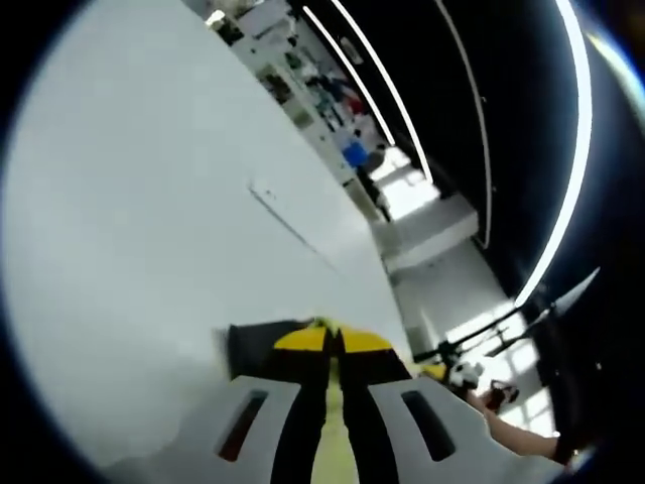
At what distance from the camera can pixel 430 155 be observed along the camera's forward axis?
471.1 centimetres

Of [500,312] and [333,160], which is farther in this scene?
[500,312]

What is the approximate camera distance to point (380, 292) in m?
0.665

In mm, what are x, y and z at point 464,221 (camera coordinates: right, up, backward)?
(2613, 316, -3625)

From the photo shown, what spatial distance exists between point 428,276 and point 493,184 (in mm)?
2472

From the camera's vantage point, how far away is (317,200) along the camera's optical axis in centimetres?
52.5

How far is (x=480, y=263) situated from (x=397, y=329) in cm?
449.5

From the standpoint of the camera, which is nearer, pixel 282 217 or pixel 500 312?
pixel 282 217

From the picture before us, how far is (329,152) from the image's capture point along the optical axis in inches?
83.18

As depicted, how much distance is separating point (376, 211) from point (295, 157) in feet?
7.319

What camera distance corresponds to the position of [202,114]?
228 mm

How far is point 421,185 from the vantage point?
5.143 meters

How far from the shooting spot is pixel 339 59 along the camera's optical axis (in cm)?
423.3

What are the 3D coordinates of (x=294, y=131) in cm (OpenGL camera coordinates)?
(-13.0, 37.9, -69.4)

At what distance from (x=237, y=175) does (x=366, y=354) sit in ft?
0.852

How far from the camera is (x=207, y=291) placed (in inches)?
5.63

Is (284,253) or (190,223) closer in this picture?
(190,223)
